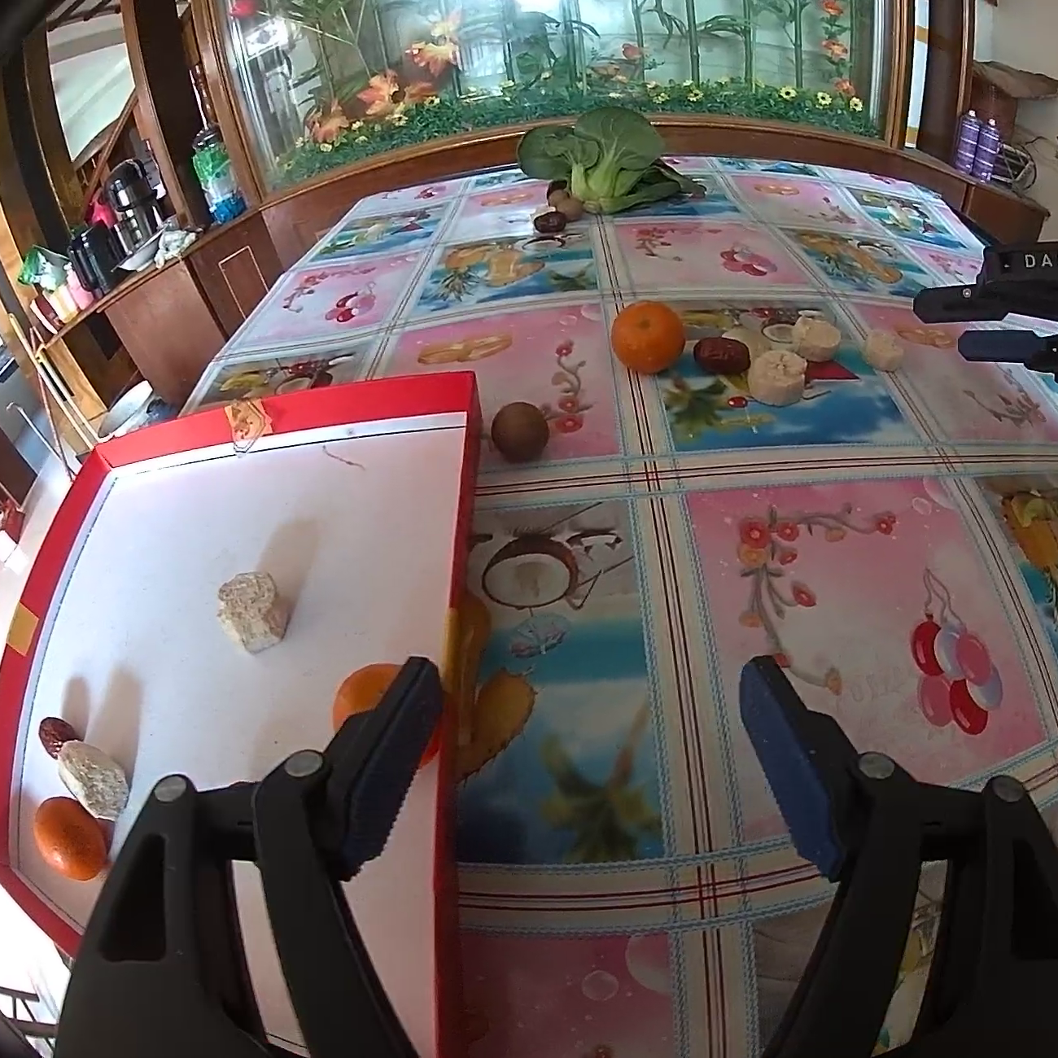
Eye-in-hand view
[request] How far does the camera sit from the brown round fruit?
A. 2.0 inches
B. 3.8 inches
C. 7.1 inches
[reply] C
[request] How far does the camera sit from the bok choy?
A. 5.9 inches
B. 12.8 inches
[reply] B
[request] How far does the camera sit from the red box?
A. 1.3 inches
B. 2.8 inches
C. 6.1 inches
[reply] C
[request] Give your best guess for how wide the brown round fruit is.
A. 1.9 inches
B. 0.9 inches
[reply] B
